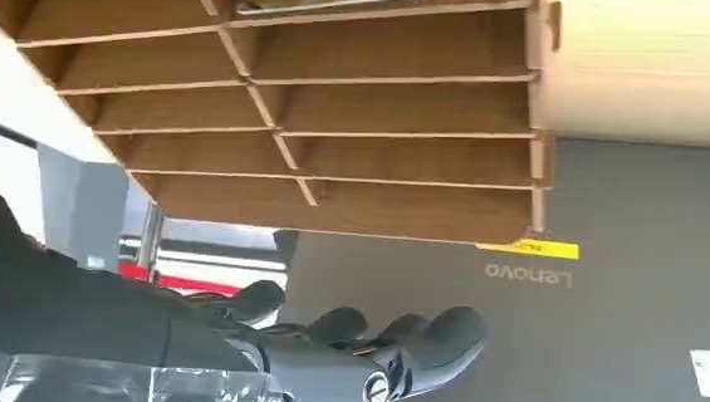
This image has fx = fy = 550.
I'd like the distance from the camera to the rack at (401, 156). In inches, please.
8.3in
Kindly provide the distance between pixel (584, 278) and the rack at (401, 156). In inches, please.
8.9in
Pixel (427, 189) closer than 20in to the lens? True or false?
True
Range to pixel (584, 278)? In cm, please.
37.5cm
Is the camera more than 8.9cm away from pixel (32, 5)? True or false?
True
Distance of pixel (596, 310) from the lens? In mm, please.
364mm
